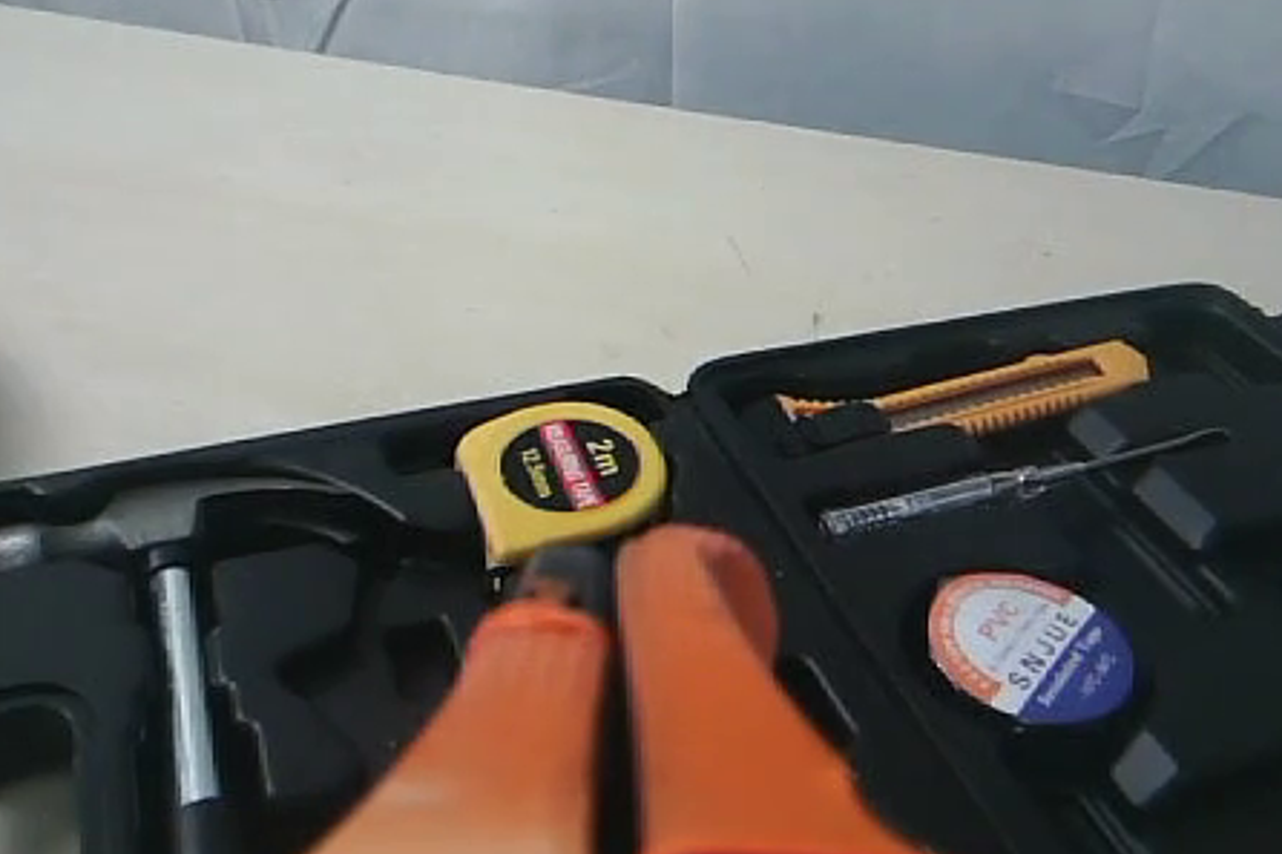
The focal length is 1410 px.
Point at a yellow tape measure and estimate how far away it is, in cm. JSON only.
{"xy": [573, 470], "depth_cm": 38.4}
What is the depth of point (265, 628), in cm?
33.1
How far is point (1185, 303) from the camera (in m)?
0.51
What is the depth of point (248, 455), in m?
0.39
